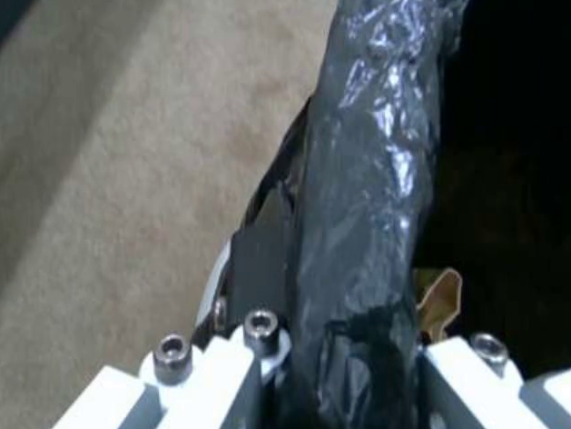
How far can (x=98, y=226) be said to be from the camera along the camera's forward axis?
53.6 centimetres

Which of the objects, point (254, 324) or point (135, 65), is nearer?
point (254, 324)

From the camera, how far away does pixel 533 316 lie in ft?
0.791

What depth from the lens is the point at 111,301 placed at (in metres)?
0.508

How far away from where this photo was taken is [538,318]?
0.787 feet

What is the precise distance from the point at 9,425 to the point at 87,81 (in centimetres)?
35.2

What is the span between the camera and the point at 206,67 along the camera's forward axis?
2.261ft

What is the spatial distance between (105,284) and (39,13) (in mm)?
342

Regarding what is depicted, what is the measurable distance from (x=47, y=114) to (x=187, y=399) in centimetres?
59.3

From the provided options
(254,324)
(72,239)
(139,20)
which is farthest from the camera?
(139,20)

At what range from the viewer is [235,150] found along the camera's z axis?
0.648 m

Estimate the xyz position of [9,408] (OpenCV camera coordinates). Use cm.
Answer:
(-28.3, 14.9, 43.2)

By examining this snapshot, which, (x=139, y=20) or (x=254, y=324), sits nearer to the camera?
(x=254, y=324)

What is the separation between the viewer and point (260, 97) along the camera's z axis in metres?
0.702

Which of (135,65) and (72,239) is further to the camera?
(135,65)

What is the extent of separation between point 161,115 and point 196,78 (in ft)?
0.264

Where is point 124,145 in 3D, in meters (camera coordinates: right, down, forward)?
(-0.219, -0.070, 0.590)

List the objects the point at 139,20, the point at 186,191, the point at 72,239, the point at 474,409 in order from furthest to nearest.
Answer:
the point at 139,20
the point at 186,191
the point at 72,239
the point at 474,409

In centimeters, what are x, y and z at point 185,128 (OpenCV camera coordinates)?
(-14.5, -9.3, 63.3)

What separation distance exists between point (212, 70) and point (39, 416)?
1.429ft

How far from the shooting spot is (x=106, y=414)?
2.84 inches

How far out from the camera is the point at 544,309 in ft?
0.779

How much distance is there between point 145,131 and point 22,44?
197mm
